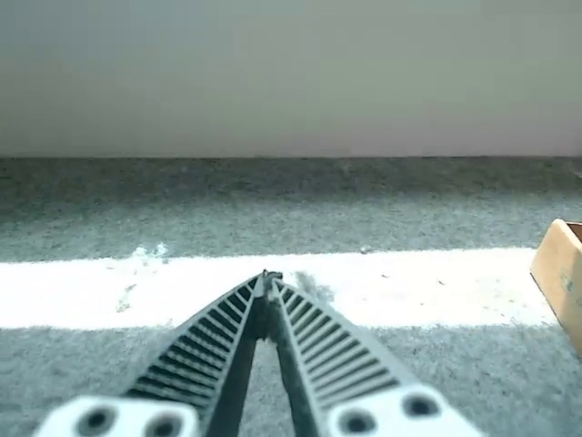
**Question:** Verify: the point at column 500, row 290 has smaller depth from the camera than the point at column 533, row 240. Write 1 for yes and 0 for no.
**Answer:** 1

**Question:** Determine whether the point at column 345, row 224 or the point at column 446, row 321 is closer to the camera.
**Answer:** The point at column 446, row 321

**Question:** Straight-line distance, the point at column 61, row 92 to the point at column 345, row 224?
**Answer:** About 31.3 cm

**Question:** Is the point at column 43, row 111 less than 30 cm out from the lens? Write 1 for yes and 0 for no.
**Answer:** 0

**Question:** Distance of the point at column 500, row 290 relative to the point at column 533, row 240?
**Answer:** About 8.7 cm

